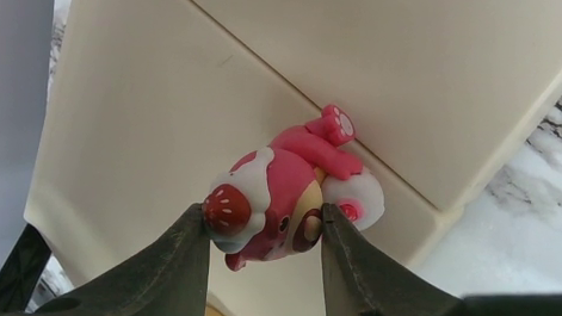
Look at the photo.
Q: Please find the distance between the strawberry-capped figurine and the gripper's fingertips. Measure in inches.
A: The gap from the gripper tips to the strawberry-capped figurine is around 0.9 inches.
